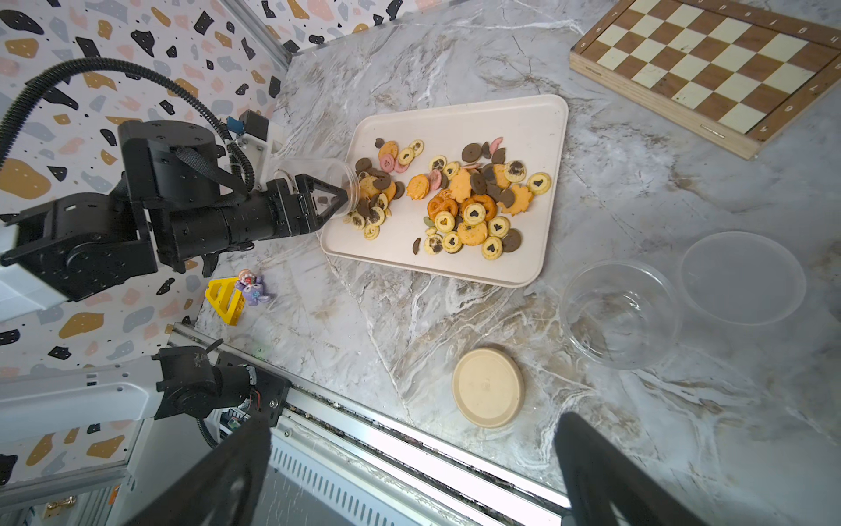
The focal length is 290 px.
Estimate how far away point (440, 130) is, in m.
0.498
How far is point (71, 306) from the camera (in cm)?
55.2
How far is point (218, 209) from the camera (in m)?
0.319
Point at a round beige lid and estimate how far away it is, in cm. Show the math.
Location: (488, 386)
Endpoints: (452, 387), (524, 387)
Size in the image = 524 - 452 = 72 px
Actual size ≈ 8.4 cm
Distance = focal length × actual size / size in the image = 290 × 8.4 / 72 = 33.8 cm
